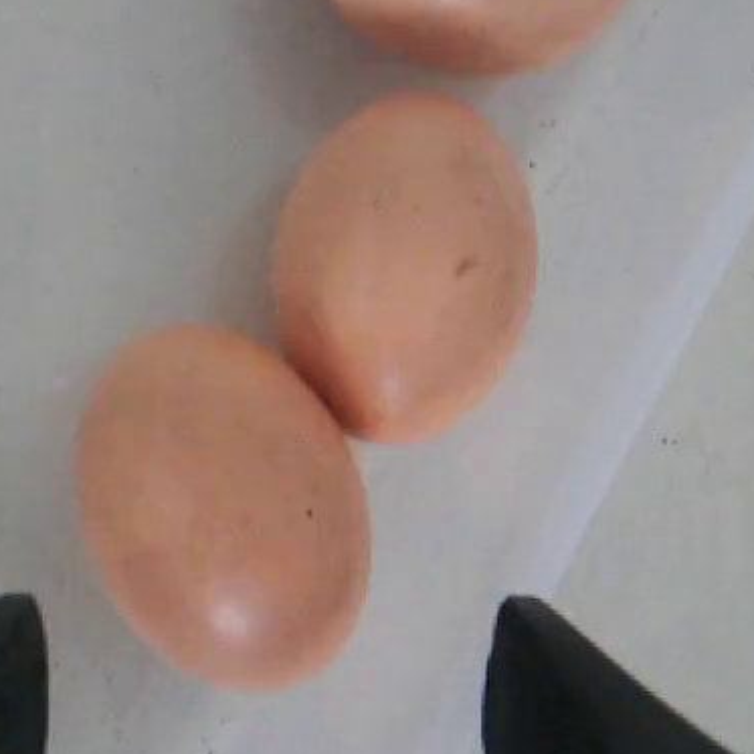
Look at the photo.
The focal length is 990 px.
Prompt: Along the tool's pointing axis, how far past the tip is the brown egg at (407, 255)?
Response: approximately 1.6 inches

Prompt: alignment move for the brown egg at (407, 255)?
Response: 0.8 inches right and 1.6 inches up

